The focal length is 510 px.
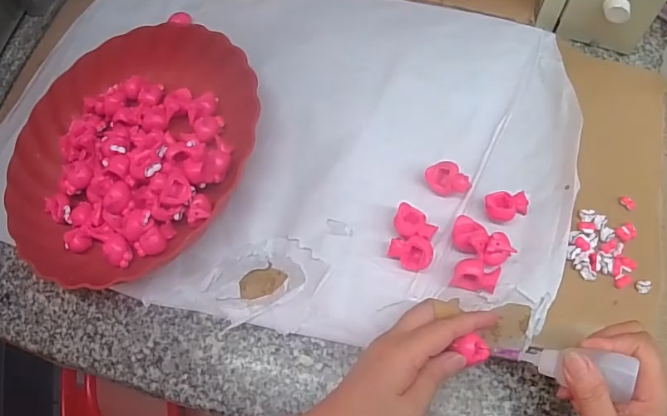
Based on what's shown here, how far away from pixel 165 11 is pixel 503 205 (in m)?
0.423

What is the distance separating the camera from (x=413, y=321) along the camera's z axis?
0.323m

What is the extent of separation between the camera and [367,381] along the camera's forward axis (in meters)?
0.300

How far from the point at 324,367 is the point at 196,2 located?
1.349ft

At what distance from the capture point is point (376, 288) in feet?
1.223

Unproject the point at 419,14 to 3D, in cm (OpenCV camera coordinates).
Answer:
(7.4, -19.1, 47.1)

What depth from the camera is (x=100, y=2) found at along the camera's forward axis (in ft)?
1.760

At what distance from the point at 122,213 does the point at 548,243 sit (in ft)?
1.123

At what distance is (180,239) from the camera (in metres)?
0.405

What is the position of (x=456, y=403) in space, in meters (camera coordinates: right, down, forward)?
(0.088, 0.143, 0.346)

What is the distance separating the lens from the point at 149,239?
39.3cm

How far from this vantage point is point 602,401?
9.56 inches

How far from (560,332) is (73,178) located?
424mm

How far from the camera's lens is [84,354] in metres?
0.393

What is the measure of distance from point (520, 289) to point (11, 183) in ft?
1.544

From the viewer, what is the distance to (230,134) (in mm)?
442

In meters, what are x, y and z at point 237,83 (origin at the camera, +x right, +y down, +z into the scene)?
(-0.093, -0.118, 0.467)

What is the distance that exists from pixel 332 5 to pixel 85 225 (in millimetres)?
306
